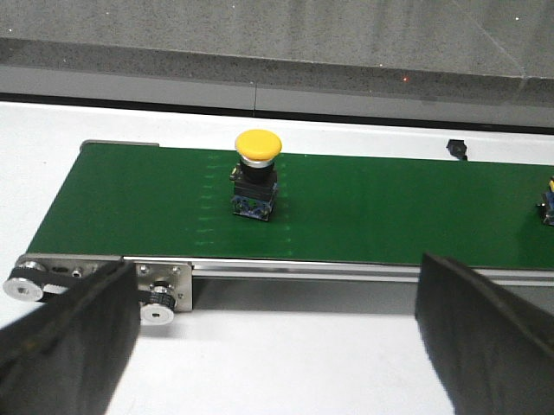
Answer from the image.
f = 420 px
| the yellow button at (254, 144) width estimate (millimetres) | 37 |
